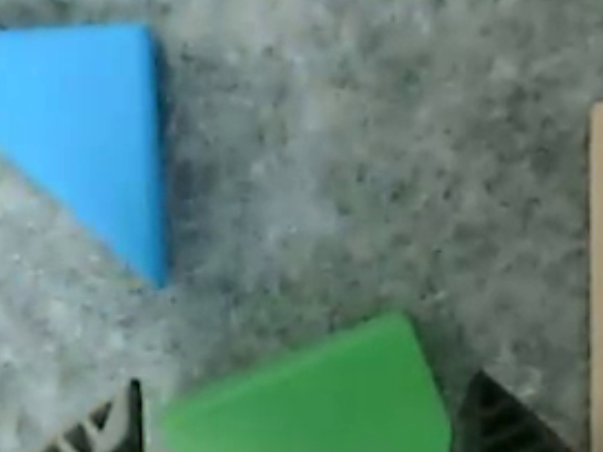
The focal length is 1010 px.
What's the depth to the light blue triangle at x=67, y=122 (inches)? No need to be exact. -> Around 5 in.
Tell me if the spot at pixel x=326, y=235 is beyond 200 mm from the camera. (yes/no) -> No.
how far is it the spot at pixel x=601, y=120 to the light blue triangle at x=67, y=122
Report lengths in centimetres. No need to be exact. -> Around 6 cm.
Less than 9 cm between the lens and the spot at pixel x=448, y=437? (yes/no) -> No.
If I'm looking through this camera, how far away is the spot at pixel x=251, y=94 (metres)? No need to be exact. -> Around 0.12 m.
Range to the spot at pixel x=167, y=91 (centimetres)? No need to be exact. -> Around 12 cm.
